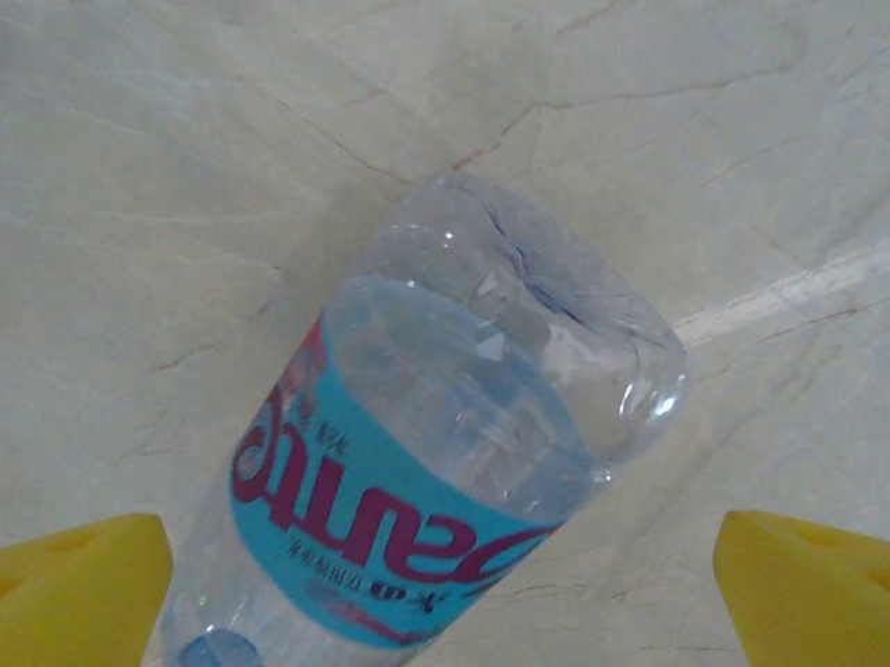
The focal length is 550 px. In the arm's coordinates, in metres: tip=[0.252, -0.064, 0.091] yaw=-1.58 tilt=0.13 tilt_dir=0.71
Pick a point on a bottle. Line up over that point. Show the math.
Bottle: pixel (477, 378)
Going straight down, the gripper lands at: (443, 529)
Offset right in the image: about 0.006 m
Offset up in the image: about 0.026 m
Image right, in the arm's axes = (cos(yaw), sin(yaw)) = (cos(-1.58), sin(-1.58)) = (-0.009, -1.000)
Image up, in the arm's axes = (-sin(yaw), cos(yaw)) = (1.000, -0.009)
Move = offset right * image right + offset up * image up = 0.006 * (-0.009, -1.000) + 0.026 * (1.000, -0.009) = (0.026, -0.006) m
Goal = tip + move = (0.252, -0.064) + (0.026, -0.006) = (0.278, -0.070) m
Length of the move = sqrt(0.026^2 + (-0.006)^2) = 0.027 m
Lined up to begin with (within 0.02 m)? 0.027 >= 0.02, so no
